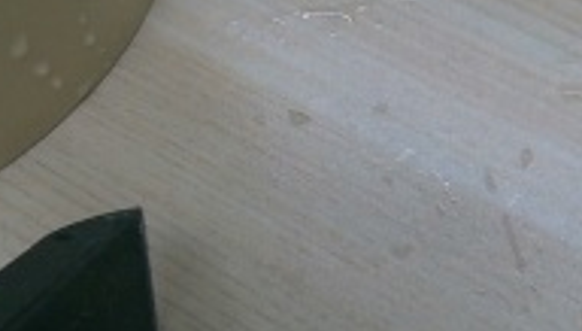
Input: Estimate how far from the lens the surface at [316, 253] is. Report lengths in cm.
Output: 10.5 centimeters
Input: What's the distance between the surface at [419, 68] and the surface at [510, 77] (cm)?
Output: 1.7 centimeters
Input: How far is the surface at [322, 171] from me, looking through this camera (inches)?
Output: 4.4 inches
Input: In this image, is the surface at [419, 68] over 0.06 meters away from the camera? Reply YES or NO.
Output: YES
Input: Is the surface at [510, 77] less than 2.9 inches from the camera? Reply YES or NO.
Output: NO
